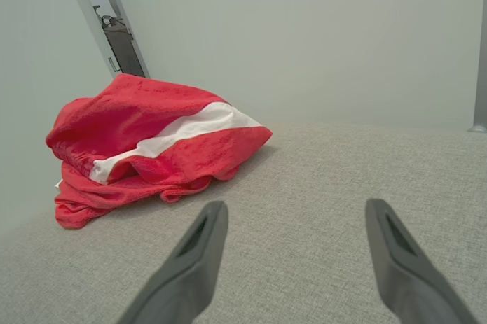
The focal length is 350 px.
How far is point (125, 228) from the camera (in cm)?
35.4
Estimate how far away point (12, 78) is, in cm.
71.4
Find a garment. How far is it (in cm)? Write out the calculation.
Pixel: (151, 134)
Opposite edges: (61, 162), (240, 112)
Size in the image = √((240 - 61)² + (162 - 112)²) = 186 px
True size ≈ 21.4 cm
Distance from the camera = focal length · true size / size in the image = 350 · 21.4 / 186 = 40.3 cm
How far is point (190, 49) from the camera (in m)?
0.970
